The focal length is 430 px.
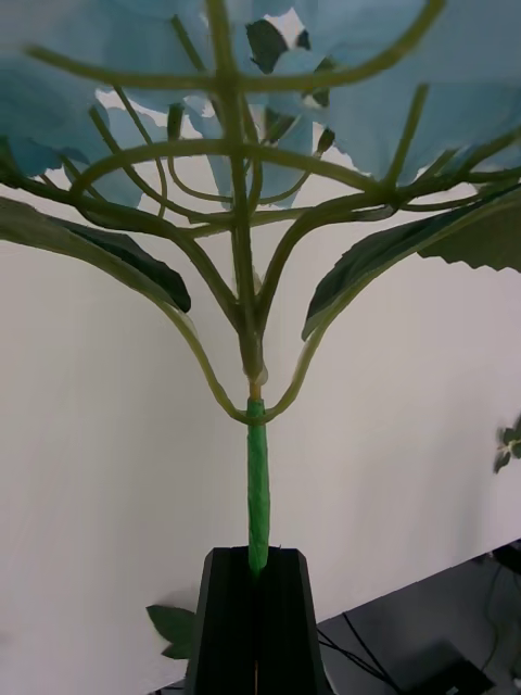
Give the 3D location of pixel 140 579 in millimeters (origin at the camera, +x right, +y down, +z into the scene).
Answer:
(-117, 231, 421)

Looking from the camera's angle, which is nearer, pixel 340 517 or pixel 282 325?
pixel 282 325

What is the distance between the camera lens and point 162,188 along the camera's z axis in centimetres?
36.2

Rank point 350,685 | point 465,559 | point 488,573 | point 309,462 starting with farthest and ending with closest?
point 488,573 → point 350,685 → point 465,559 → point 309,462

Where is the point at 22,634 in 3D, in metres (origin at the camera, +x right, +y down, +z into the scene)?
(-0.208, 0.254, 0.371)

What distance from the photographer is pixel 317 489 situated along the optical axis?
1.711 ft

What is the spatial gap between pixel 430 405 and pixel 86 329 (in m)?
0.474

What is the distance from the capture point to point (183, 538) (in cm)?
43.7

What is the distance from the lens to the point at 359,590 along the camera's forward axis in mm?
601

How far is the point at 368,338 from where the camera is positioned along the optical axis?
20.43 inches

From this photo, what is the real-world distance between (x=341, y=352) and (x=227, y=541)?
0.248 metres

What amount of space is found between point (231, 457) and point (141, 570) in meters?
0.140

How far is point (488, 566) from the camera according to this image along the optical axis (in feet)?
7.813

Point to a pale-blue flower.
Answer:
(250, 97)

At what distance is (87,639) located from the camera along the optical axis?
403 millimetres

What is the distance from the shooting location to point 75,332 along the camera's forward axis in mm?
350

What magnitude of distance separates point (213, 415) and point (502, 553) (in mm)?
2548

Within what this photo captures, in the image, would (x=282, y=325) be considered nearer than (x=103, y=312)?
No
